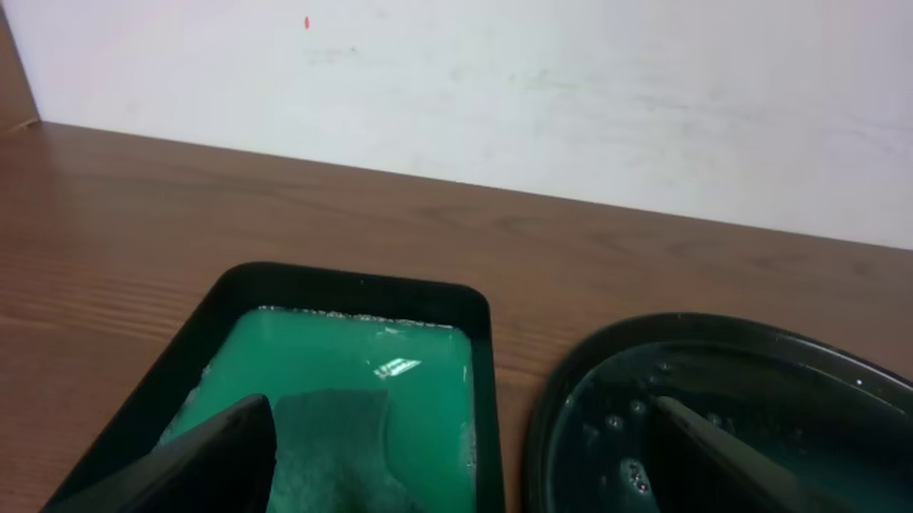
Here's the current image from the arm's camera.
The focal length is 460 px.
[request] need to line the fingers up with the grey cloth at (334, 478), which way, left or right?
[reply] left
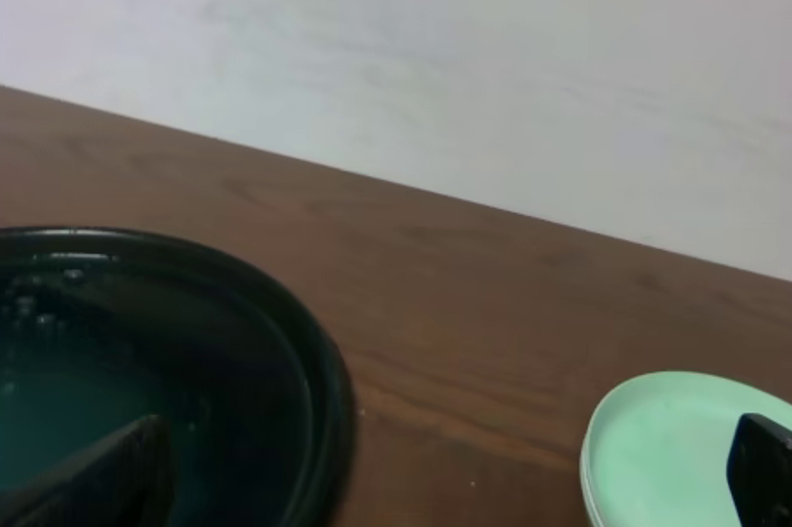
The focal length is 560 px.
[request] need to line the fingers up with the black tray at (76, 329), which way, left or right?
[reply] left
